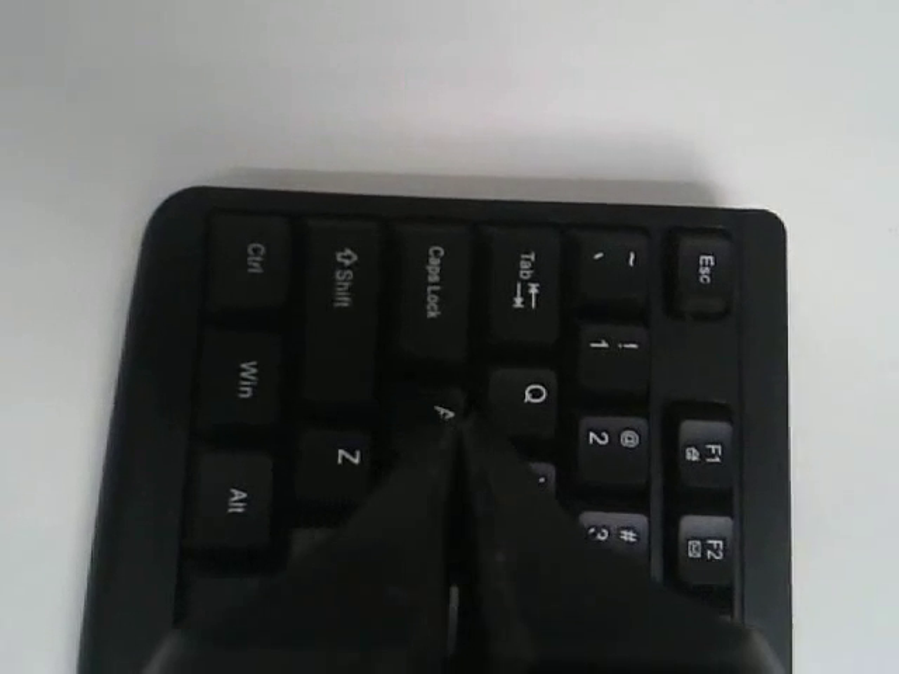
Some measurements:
- How much left-right adjustment before the fingers are lined up with the key seen at column 342, row 246? (Unit: inches) No need to be exact. Tell me briefly.
- It's 1 in to the left.
- The keyboard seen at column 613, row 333, relative to the gripper: left side or right side? Tell me briefly.
- Going by the photo, right.
